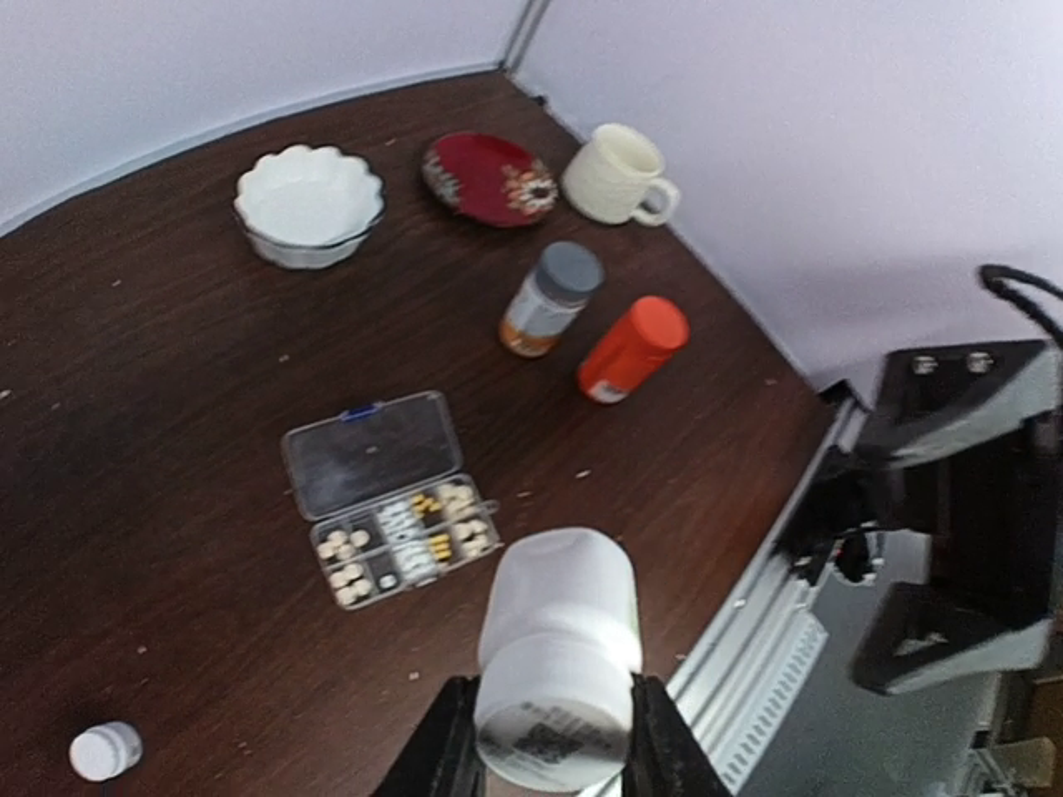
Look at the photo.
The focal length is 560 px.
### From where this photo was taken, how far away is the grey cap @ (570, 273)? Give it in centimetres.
About 43.5 cm.

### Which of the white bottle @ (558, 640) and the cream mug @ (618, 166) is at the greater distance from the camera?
The cream mug.

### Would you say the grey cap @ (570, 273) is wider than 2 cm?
Yes.

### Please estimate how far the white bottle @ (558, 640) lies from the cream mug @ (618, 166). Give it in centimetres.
About 59.6 cm.

